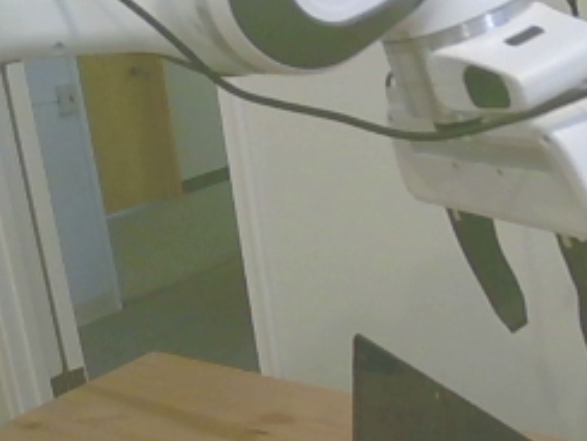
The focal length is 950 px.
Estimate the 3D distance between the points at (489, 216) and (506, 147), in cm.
9.6
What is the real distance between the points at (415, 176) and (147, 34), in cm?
20.4
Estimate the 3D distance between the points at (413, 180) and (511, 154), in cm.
12.0
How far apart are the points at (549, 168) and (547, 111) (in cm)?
3.9
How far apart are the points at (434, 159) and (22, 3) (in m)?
0.265
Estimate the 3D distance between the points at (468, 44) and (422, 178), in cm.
14.3
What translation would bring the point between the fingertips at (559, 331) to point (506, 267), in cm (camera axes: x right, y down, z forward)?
-2.9, -4.1, 2.4
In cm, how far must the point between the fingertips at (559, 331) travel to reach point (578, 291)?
6.9
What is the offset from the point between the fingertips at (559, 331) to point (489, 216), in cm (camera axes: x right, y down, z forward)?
-4.2, -7.4, 1.1
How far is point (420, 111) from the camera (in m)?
0.539
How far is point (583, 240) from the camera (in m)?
0.522
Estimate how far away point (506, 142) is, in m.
0.531
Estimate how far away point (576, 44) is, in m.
0.478
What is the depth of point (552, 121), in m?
0.472
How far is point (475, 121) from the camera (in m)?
0.532
